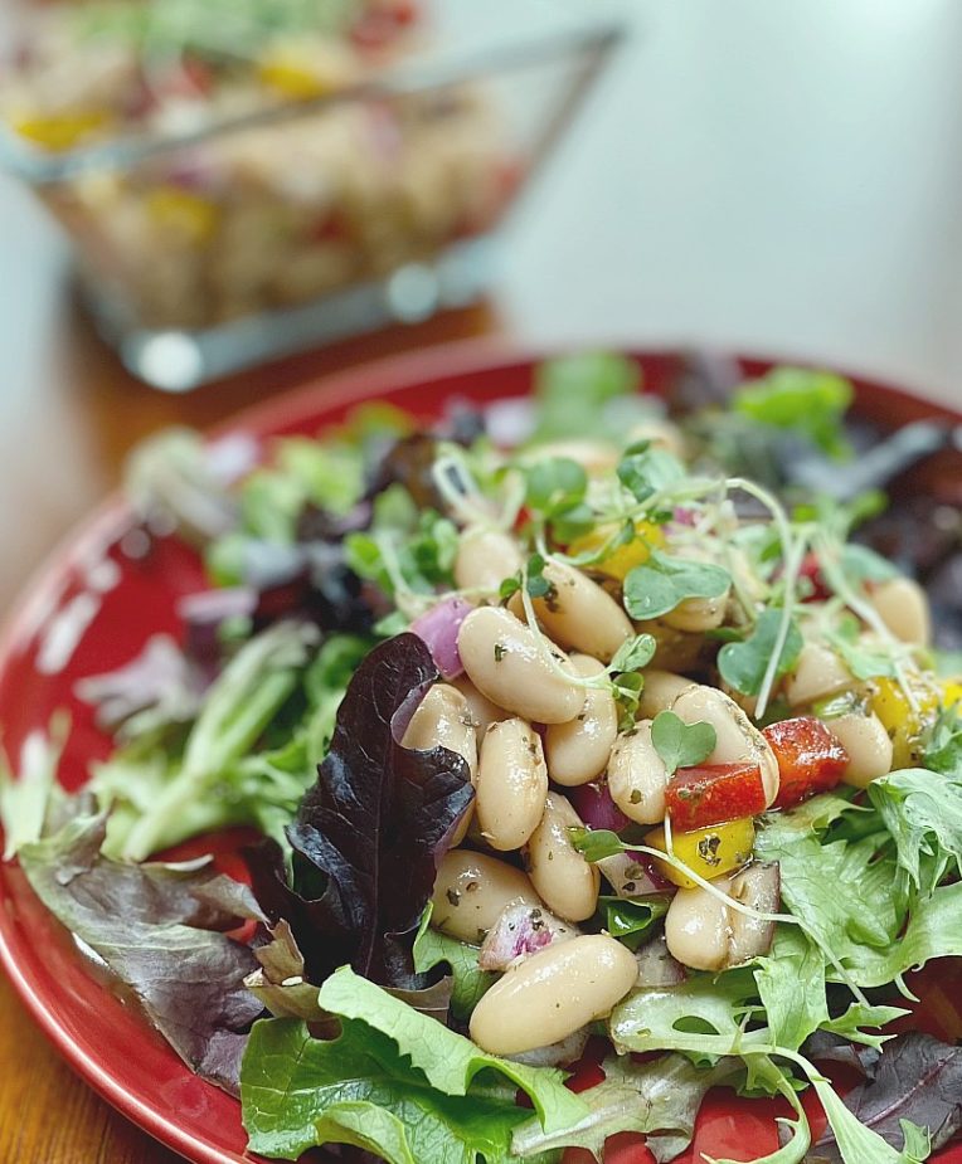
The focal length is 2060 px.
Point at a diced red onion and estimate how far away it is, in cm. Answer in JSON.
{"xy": [521, 935], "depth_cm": 23.3}
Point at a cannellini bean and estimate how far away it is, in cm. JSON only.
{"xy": [553, 994], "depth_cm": 22.4}
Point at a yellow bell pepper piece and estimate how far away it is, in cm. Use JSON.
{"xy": [705, 850], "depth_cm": 23.2}
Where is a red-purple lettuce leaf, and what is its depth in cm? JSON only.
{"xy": [369, 828], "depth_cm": 23.6}
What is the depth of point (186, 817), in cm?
27.7
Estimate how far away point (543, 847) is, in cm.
23.4
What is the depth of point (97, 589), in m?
0.316
